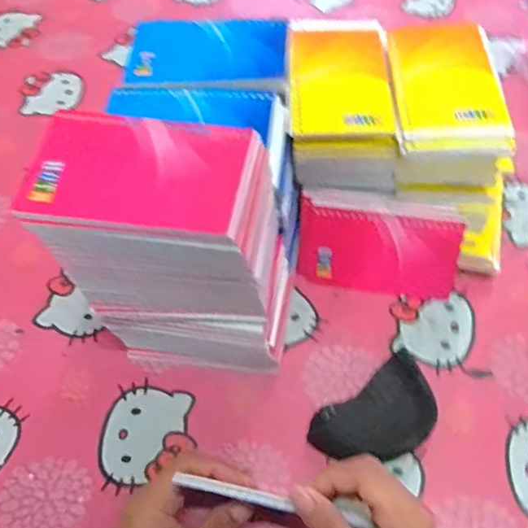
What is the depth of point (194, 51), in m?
0.429
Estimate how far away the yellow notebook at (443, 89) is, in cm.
42.8
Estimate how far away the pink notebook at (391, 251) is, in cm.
46.8
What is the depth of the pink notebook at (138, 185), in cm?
32.1
